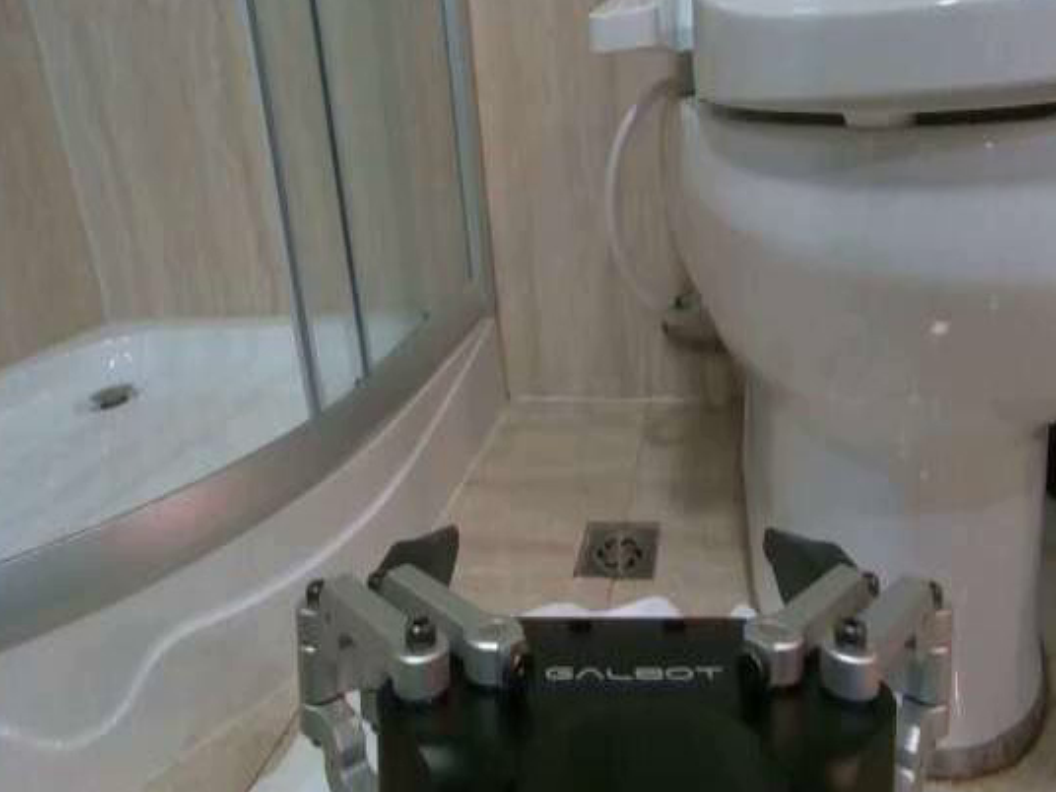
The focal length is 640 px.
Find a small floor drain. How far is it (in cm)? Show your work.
Pixel: (619, 550)
Edge pixels: (580, 550), (657, 550)
Size in the image = 657 - 580 = 77 px
Real size ≈ 10.2 cm
Depth = focal length * real size / size in the image = 640 * 10.2 / 77 = 84.8 cm
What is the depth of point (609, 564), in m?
0.82
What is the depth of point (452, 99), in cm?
107.2
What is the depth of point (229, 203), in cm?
120.2
